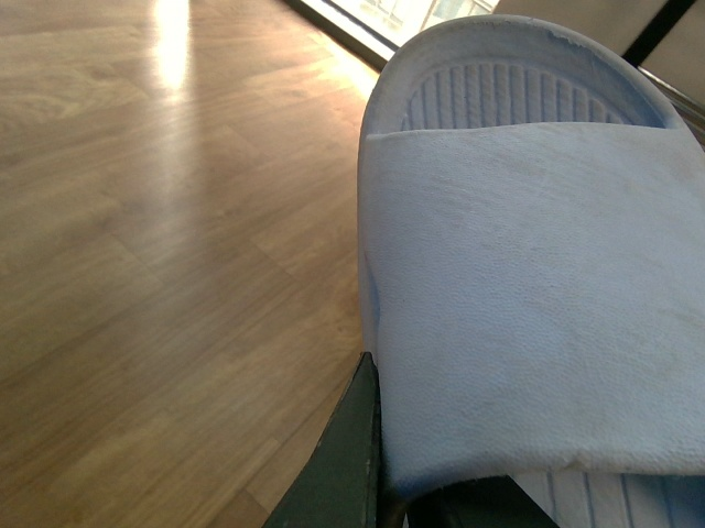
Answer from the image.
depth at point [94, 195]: 67.1cm
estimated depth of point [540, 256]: 7.7cm
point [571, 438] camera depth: 6.0cm
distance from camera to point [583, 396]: 6.3cm
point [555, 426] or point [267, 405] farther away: point [267, 405]
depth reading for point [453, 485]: 5.9cm
